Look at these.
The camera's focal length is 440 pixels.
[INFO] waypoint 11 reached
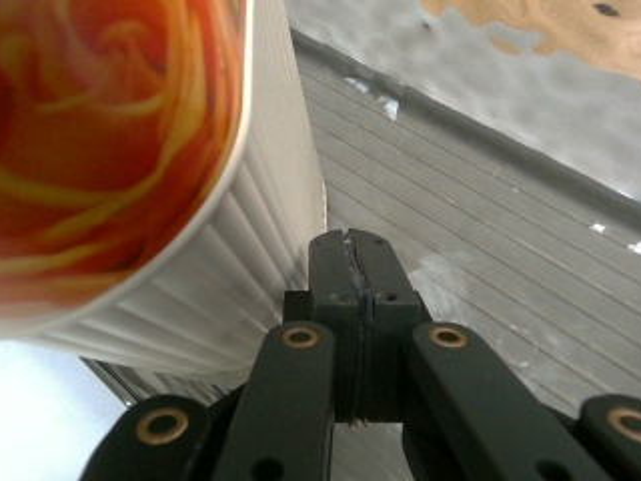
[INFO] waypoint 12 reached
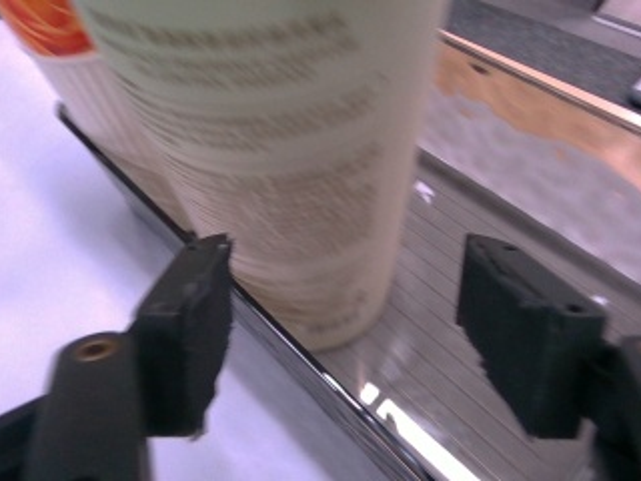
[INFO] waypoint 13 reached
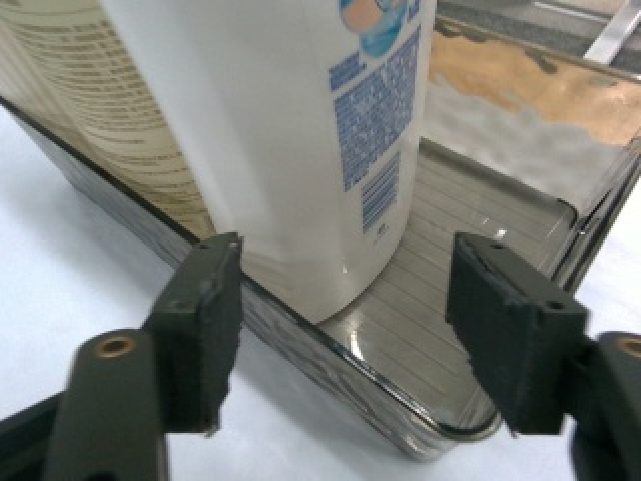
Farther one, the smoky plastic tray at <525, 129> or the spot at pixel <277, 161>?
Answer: smoky plastic tray at <525, 129>
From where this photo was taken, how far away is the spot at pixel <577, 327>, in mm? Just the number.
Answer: 71
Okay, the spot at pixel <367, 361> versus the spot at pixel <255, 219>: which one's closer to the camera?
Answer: spot at pixel <255, 219>
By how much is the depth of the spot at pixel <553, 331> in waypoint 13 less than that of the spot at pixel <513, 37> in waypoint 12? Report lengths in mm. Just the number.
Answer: 1241
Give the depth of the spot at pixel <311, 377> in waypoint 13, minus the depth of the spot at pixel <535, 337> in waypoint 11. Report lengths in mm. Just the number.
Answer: 36
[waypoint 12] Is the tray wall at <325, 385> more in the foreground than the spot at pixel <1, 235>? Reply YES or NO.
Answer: YES
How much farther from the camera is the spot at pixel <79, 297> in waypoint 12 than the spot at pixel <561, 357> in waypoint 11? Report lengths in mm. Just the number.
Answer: 80
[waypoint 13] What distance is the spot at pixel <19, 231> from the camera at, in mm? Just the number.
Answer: 249
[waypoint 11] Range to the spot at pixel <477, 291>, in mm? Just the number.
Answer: 159
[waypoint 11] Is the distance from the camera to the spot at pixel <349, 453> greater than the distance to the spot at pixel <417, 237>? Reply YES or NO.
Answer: NO
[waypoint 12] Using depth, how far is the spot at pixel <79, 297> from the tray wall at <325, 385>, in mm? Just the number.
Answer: 163
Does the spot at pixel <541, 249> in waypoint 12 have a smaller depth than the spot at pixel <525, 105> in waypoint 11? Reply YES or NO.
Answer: NO
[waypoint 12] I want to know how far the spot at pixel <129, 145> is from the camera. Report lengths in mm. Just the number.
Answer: 178
